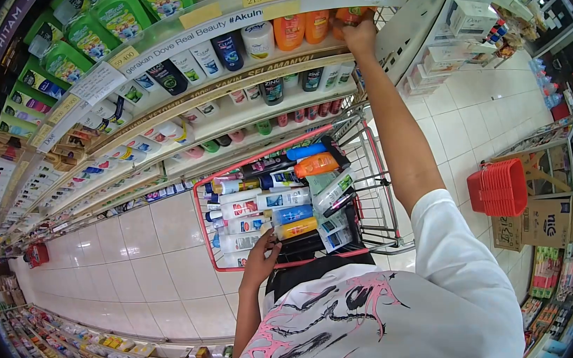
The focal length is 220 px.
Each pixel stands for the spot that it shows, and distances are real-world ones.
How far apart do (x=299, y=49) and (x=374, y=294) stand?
0.514 m

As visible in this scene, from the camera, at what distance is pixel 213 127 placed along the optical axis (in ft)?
2.397

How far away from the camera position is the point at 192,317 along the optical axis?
1.457m

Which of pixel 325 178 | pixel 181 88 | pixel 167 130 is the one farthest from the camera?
pixel 325 178

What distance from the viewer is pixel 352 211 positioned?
0.669 metres

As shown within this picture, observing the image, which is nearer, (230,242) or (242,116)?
(230,242)

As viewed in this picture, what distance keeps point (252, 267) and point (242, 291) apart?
0.064 m

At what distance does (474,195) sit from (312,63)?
2.049m

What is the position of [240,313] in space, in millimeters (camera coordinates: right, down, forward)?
(-105, 310, 416)

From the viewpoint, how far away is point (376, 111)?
0.330m

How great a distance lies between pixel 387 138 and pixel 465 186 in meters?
1.897

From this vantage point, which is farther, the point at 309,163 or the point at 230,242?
the point at 309,163

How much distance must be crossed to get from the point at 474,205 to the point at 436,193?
2.003 m

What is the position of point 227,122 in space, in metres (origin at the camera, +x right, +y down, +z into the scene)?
(-0.210, -0.200, 0.731)

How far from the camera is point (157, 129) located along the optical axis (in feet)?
1.830

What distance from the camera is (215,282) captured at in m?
1.436

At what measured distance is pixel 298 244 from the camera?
2.181 feet

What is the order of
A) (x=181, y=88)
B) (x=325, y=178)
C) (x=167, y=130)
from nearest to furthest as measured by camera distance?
(x=181, y=88) → (x=167, y=130) → (x=325, y=178)

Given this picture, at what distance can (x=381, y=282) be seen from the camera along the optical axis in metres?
0.270

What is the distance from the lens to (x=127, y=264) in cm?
152.1

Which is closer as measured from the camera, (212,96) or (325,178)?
(212,96)

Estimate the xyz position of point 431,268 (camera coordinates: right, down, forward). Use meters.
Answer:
(0.162, 0.102, 0.186)

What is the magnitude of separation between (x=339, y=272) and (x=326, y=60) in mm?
502
